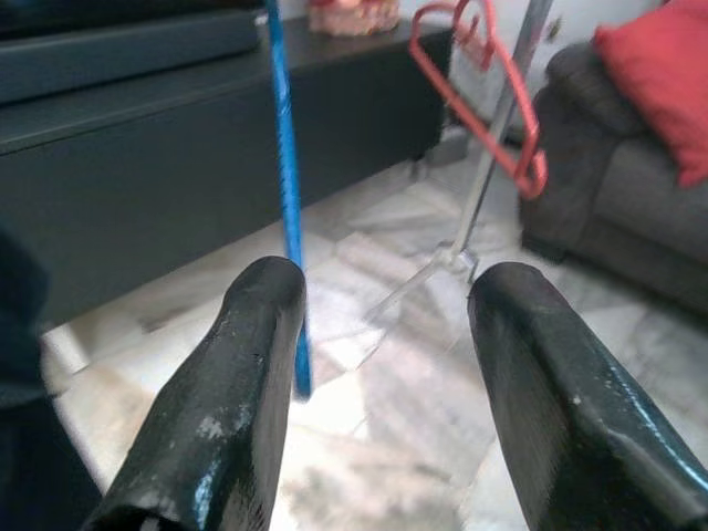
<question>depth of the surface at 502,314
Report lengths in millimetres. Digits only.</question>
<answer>83</answer>
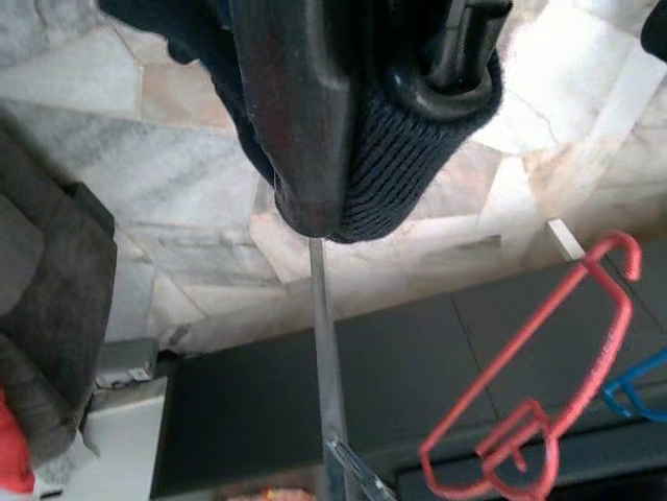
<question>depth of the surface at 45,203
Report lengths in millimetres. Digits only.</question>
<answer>764</answer>
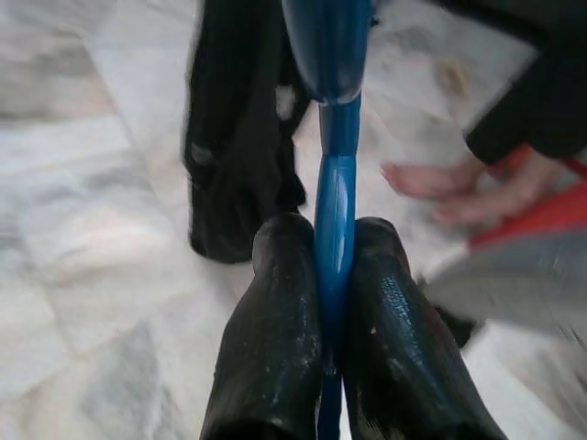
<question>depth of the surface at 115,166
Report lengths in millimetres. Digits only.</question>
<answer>826</answer>
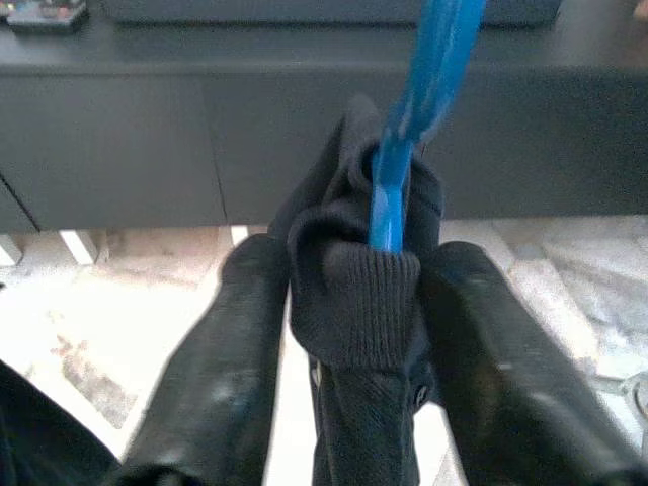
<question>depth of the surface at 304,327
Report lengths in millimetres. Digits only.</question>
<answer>97</answer>
